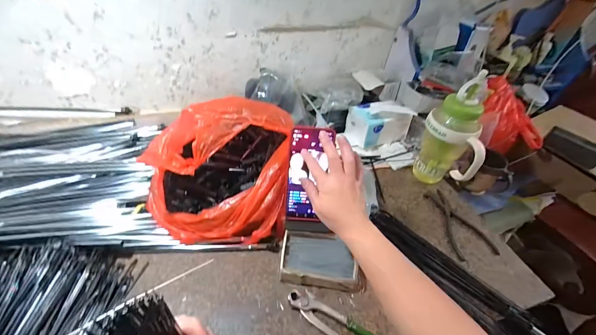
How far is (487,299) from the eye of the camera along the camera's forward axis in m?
0.484

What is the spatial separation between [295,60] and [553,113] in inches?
40.38

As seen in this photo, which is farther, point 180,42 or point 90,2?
point 180,42

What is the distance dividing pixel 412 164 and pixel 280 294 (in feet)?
1.551

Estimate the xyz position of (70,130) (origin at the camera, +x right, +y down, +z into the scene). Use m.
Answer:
(-0.537, -0.088, 0.666)

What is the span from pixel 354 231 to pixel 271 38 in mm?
541

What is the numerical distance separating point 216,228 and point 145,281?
0.139 m

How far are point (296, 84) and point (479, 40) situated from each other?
1.741ft

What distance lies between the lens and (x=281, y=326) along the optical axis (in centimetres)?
43.3

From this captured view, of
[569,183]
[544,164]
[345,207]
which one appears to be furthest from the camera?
[544,164]

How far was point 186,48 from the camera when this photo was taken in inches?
26.14

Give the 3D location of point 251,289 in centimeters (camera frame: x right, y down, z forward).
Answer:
(-7.7, 20.3, 46.9)

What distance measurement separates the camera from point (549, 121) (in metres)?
1.079

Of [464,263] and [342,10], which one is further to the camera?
[342,10]

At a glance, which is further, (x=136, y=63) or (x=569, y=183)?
(x=569, y=183)

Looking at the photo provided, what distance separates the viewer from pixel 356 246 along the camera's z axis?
384 mm

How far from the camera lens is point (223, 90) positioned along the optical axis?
0.781m

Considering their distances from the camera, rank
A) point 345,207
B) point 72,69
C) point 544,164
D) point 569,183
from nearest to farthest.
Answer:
point 345,207, point 72,69, point 569,183, point 544,164

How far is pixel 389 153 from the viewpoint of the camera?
75.0 cm

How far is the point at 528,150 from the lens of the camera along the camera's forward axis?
76.9cm

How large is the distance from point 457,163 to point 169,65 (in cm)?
80.1

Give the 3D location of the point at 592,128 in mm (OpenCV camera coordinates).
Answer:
(900, -120, 869)

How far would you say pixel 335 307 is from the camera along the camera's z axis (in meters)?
0.466
